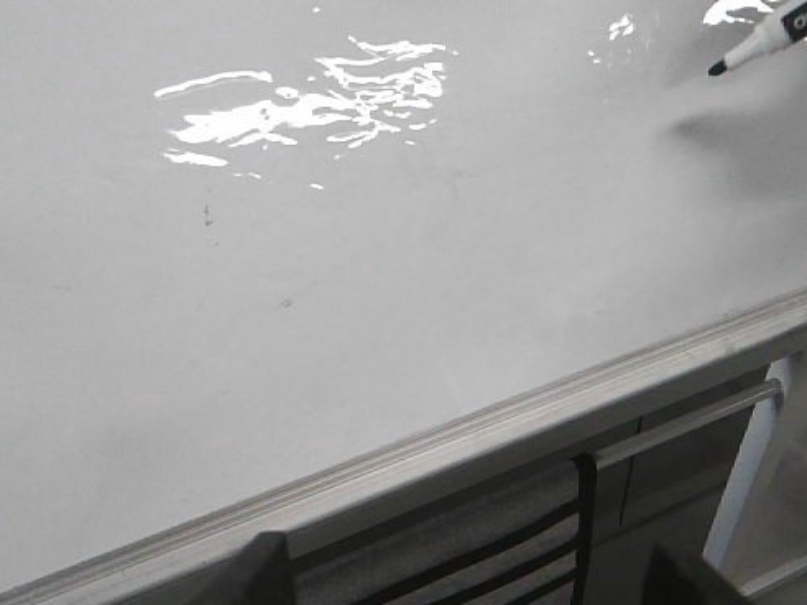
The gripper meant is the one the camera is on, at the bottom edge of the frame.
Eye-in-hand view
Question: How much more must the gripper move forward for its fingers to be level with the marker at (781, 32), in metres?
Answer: 0.236 m

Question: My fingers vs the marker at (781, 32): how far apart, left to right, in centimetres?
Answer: right: 12.2 cm

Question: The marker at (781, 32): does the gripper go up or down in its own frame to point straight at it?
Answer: up

